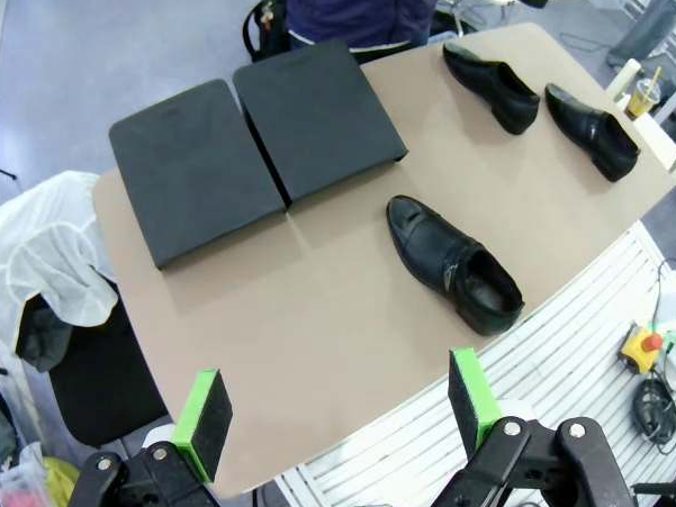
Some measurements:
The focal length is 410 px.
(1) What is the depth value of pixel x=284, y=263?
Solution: Pixel x=284, y=263 sits about 63 centimeters away.
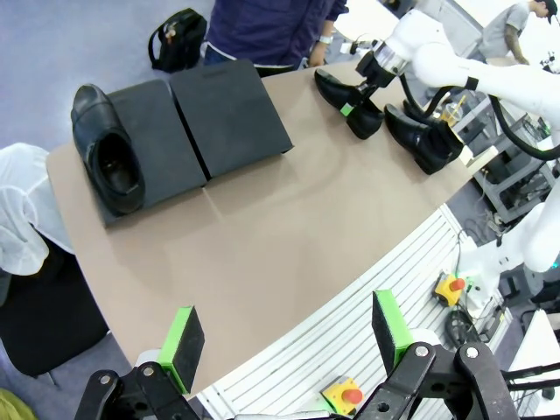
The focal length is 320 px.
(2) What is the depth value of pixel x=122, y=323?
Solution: Pixel x=122, y=323 sits about 51 centimeters away.
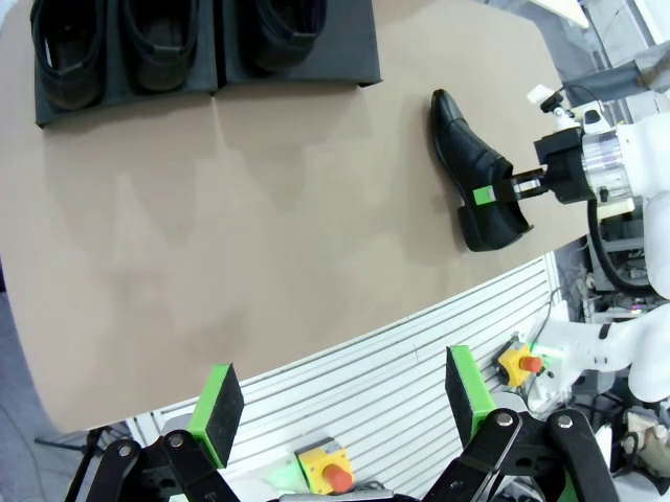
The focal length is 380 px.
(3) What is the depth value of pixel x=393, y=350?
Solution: Pixel x=393, y=350 sits about 69 centimeters away.
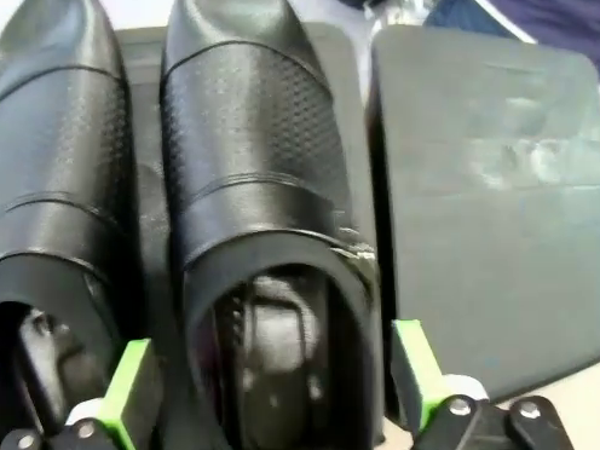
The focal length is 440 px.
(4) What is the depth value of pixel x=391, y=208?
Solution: Pixel x=391, y=208 sits about 24 centimeters away.
